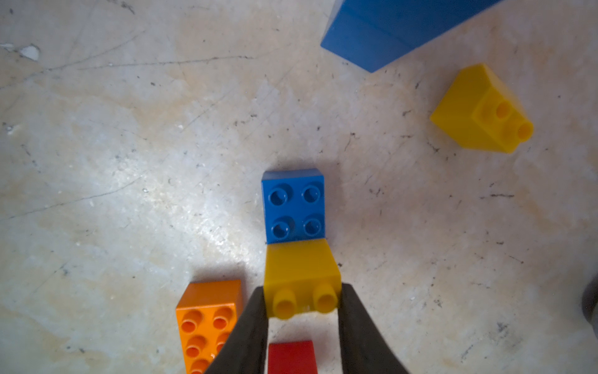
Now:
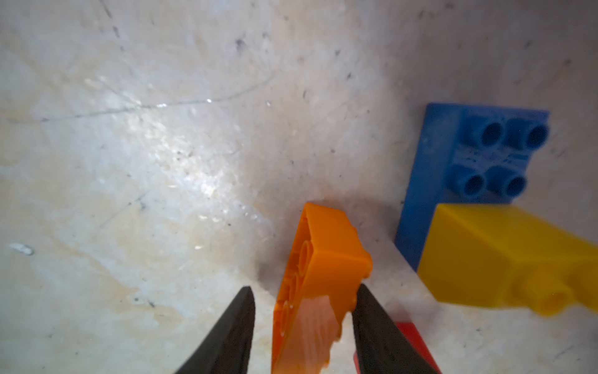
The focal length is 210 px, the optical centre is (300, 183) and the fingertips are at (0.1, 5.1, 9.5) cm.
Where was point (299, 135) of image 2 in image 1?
[172, 207]
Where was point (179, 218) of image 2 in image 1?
[94, 276]
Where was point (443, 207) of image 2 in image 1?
[268, 247]
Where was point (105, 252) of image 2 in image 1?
[39, 311]
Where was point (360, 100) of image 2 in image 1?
[210, 179]
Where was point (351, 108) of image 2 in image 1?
[205, 184]
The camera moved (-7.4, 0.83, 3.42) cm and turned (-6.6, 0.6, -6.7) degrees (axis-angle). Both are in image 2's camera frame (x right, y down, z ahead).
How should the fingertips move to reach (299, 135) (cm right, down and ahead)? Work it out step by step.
Same point in image 1: (172, 207)
Lens distortion: small
Without the rotation = (172, 207) rotated by (6.6, -0.6, 6.7) degrees = (169, 168)
Shift in x = 169 - 299 = -130 px
Pixels from centre = 169 - 300 = -131 px
Depth = (focal length * move right - pixels from centre * move ahead) / shift = (210 * (-7.4) - (-131) * 3.42) / (-130) = (-1554 - (-448.02)) / (-130) = -1105.98 / (-130) = 8.5 cm
Right of the camera = (x - centre x) * depth / focal length = (299 - 300) * 8.5 / 210 = 0.0 cm
Down from the camera = (y - centre y) * depth / focal length = (135 - 183) * 8.5 / 210 = -1.9 cm
From the fingertips = (right, down, depth) - fingertips = (0.0, -1.9, 8.5) - (0.1, 5.1, 9.5) = (-0.1, -7.0, -1.0) cm
Would closing now pinch that exact spot? no
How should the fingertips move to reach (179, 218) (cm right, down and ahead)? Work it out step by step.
Same point in image 1: (94, 276)
Lens distortion: small
Without the rotation = (94, 276) rotated by (6.6, -0.6, 6.7) degrees = (89, 226)
Shift in x = 89 - 179 = -90 px
Pixels from centre = 89 - 300 = -211 px
Depth = (focal length * move right - pixels from centre * move ahead) / shift = (210 * (-7.4) - (-211) * 3.42) / (-90) = (-1554 - (-721.62)) / (-90) = -832.38 / (-90) = 9.2 cm
Right of the camera = (x - centre x) * depth / focal length = (179 - 300) * 9.2 / 210 = -5.3 cm
Down from the camera = (y - centre y) * depth / focal length = (218 - 183) * 9.2 / 210 = 1.5 cm
From the fingertips = (right, down, depth) - fingertips = (-5.3, 1.5, 9.2) - (0.1, 5.1, 9.5) = (-5.4, -3.6, -0.3) cm
Would closing now pinch that exact spot? no
